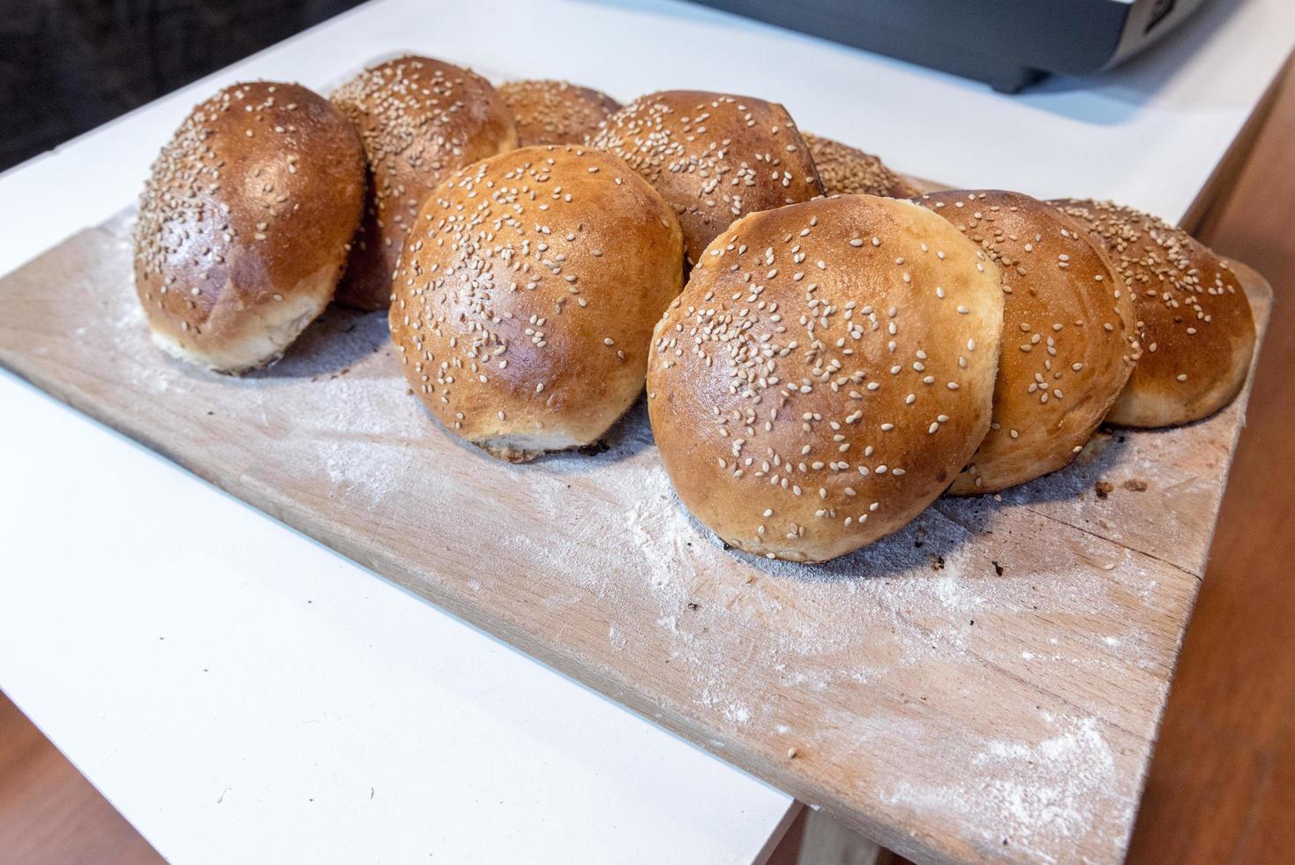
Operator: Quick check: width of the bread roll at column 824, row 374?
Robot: 0.105 metres
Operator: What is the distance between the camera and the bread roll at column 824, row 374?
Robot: 0.335 metres
